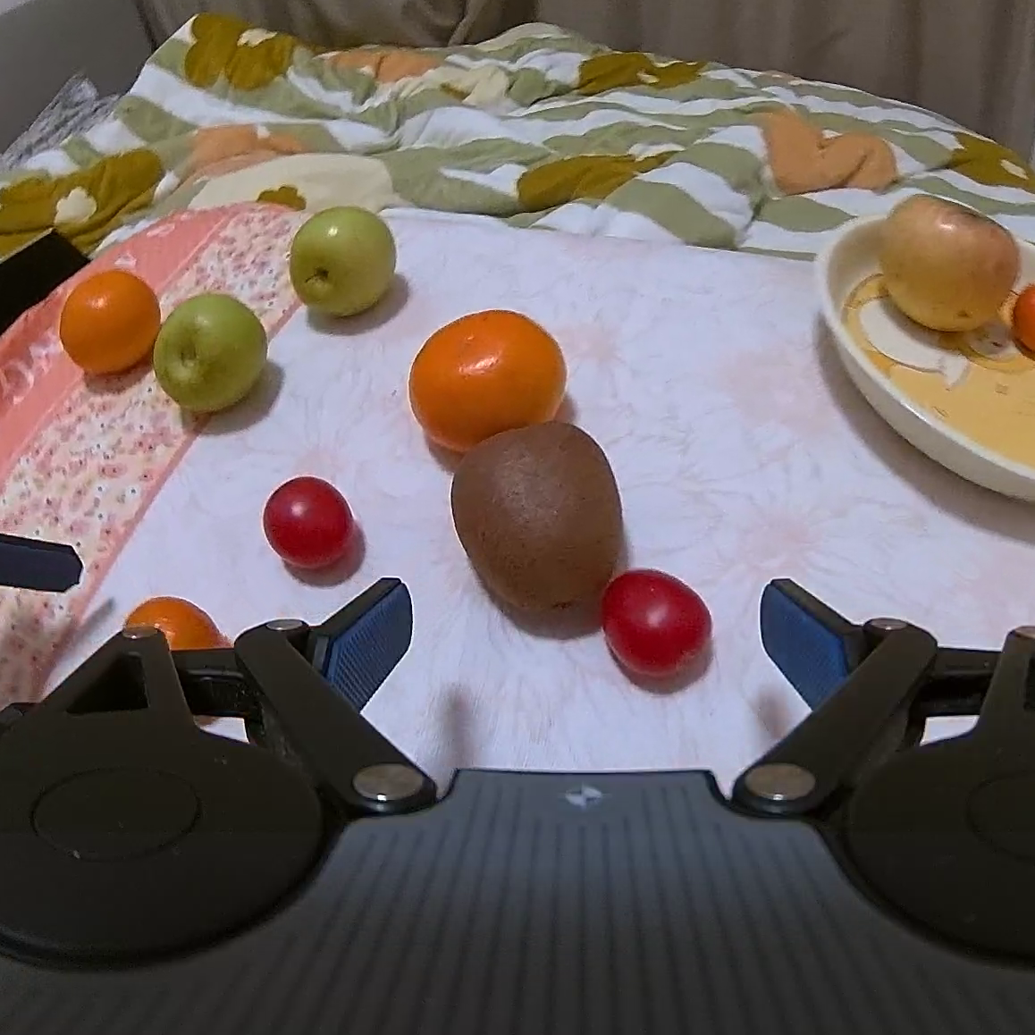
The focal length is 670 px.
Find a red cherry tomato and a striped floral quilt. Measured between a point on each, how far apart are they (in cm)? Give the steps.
Red cherry tomato: pixel (655, 621), depth ≈ 18.6 cm
Striped floral quilt: pixel (537, 141), depth ≈ 89.1 cm
Offset across the image ≈ 47.5 cm
Depth offset = 89.1 − 18.6 = 70.5 cm
Straight-line distance = √(offset across the image² + depth offset²) = √(47.5² + 70.5²) = 85.0 cm
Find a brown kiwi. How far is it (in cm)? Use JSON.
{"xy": [539, 517], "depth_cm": 19.5}
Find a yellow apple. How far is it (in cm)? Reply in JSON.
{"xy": [950, 275], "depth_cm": 26.5}
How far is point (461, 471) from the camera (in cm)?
21.4
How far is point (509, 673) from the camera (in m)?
0.197
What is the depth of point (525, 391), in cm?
23.5
